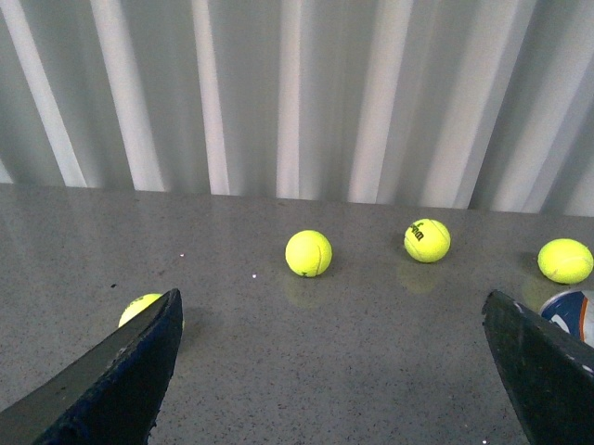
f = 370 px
**you're the gripper. is the can at column 578, row 315 less than 20 in from your fingertips?**
Yes.

